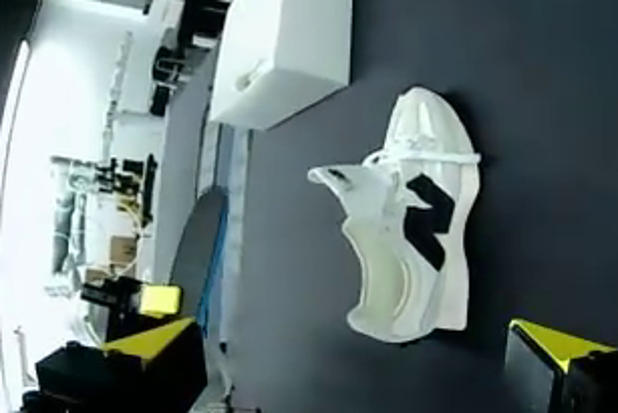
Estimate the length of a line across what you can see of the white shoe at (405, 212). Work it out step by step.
Physical size: about 21.0 cm
Endpoints: (385, 138), (437, 326)
Size in pixels = sqrt((437 - 385)^2 + (326 - 138)^2) = 195 px
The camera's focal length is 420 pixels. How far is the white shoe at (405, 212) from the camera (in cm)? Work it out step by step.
Depth = focal length * physical size / size in pixels = 420 * 21.0 / 195 = 45.2 cm
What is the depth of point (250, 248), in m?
1.00
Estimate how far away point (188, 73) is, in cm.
367.3
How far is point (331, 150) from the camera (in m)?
0.73
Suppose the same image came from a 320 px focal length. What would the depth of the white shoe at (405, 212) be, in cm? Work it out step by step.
Depth = focal length * physical size / size in pixels = 320 * 21.0 / 195 = 34.5 cm
